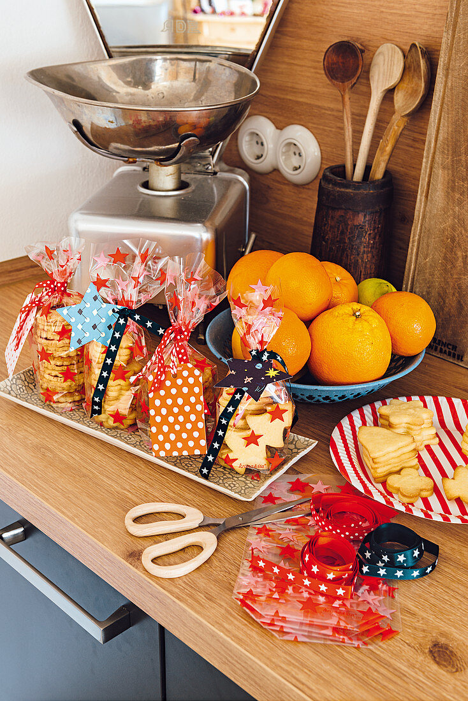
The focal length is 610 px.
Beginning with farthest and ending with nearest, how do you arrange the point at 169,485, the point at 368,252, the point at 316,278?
the point at 368,252
the point at 316,278
the point at 169,485

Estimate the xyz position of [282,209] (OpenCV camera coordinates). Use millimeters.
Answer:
(91, -263, 1136)

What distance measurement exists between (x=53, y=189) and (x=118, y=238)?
361mm

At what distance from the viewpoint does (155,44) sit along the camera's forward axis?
1017 mm

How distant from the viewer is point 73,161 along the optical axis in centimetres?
115

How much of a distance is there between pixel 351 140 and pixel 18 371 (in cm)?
59

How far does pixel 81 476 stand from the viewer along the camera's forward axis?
646mm

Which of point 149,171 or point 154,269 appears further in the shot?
point 149,171

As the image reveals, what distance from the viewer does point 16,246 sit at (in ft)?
3.59

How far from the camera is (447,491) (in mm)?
621

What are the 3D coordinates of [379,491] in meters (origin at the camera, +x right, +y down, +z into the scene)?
(0.15, 0.14, 0.62)

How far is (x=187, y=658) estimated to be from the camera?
0.58m

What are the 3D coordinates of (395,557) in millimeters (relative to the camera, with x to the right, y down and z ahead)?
(138, 177, 520)

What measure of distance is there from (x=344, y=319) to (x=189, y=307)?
0.65 ft

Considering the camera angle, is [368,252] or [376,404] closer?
[376,404]

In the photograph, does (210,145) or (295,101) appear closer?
(210,145)

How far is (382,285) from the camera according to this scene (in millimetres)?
870

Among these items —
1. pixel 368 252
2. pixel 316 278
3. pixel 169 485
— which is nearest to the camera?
pixel 169 485

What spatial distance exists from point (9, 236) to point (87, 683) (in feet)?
2.41

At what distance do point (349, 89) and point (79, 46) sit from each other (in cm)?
51

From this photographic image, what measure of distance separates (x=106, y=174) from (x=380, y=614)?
1.00m

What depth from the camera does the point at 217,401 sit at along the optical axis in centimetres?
65

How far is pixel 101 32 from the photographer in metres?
1.03
